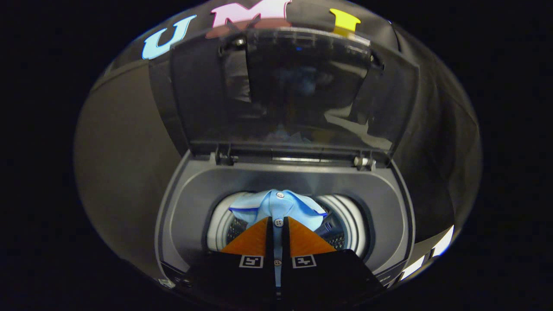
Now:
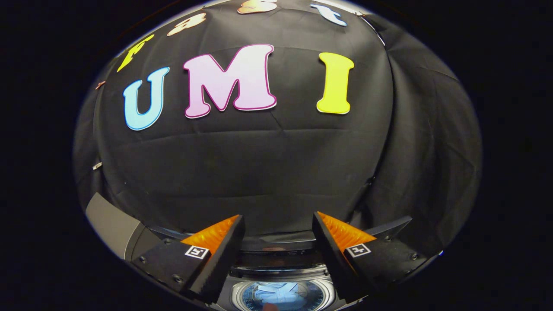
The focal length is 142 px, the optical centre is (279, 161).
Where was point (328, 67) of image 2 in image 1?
[337, 17]
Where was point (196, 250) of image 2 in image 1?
on the gripper
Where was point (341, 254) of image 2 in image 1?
on the gripper
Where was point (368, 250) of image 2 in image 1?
on the gripper
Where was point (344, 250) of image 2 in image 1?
on the gripper
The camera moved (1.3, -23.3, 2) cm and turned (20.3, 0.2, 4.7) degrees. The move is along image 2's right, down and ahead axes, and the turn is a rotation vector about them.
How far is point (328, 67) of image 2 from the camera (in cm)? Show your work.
Same point in image 1: (337, 17)
Lens distortion: too large to triangulate
Depth by eye: about 40.8 cm
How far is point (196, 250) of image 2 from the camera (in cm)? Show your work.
Same point in image 1: it moves with the camera, so can't triangulate
Depth by eye: about 6.1 cm
